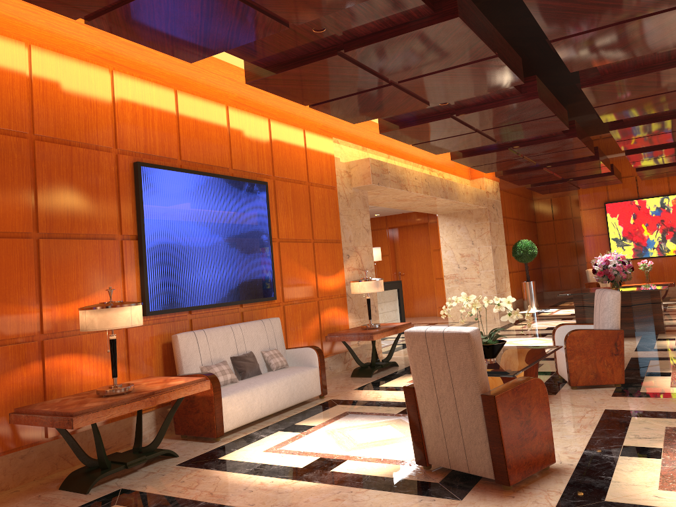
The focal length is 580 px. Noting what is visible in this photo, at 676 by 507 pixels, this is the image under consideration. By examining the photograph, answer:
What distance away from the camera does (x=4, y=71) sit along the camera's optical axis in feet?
15.0

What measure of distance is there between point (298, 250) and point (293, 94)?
92.0 inches

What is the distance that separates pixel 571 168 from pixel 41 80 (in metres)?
11.0

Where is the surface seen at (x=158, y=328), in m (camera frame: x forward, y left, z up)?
(5.57, 1.71, -0.94)

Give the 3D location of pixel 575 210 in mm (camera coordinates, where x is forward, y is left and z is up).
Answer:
(19819, -8063, 650)

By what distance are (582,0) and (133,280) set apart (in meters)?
4.46

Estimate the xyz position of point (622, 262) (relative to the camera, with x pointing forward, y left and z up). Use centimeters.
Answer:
(973, -473, -54)

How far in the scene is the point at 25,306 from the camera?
449 centimetres

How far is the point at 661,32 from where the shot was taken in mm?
5275

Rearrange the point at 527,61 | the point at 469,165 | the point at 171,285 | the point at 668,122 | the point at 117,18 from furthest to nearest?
the point at 469,165 → the point at 668,122 → the point at 527,61 → the point at 171,285 → the point at 117,18

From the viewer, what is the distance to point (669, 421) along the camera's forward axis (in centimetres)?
454

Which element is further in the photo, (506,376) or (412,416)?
(506,376)

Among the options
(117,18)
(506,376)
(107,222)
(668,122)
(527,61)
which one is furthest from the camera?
(668,122)

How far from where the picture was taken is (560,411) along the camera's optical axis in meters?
5.12

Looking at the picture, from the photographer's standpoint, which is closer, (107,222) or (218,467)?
(218,467)

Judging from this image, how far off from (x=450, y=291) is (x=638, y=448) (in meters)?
10.9

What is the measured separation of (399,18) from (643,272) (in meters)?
14.9

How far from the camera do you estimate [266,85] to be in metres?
5.79

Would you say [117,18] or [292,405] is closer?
[117,18]

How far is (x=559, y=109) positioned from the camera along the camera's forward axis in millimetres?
8323

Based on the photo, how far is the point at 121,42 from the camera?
5621 mm

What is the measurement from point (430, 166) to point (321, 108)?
19.7 ft

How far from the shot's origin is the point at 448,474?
149 inches
